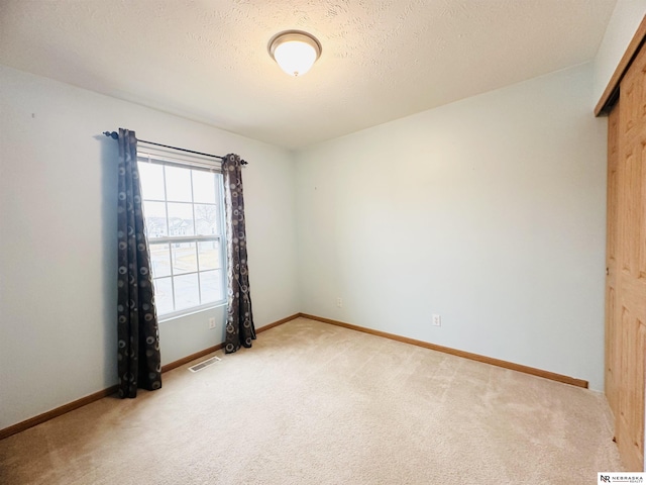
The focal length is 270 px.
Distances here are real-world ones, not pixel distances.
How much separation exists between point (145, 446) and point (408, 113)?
3445 millimetres

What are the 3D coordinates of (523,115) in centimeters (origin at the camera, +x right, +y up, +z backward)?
(167, 106, -222)

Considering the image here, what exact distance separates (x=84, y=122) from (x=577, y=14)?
337 cm

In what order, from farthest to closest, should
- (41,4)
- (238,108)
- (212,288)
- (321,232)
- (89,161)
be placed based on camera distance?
(321,232) > (212,288) > (238,108) > (89,161) > (41,4)

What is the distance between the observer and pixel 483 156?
7.94 feet

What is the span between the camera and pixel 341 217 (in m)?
3.47

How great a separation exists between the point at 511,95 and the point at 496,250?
1.32m

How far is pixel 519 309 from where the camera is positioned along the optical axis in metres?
2.31

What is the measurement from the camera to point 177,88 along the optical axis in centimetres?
212

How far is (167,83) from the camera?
2047 millimetres

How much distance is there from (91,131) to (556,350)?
413 cm

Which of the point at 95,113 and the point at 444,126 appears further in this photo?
the point at 444,126

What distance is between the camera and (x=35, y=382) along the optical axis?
73.4 inches

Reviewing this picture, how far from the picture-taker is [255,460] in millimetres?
1521

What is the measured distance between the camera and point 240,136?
3238 mm

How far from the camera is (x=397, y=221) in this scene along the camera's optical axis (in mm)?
2986

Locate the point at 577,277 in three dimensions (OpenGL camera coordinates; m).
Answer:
(1.98, -0.27, -2.06)

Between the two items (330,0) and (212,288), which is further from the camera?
(212,288)

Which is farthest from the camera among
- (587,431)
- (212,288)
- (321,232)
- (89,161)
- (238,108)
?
(321,232)

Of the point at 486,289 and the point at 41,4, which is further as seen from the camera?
the point at 486,289

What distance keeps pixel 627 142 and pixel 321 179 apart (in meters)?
2.78

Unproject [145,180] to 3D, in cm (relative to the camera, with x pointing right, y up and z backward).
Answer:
(-164, 57, -246)

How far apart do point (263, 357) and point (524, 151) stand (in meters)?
3.07
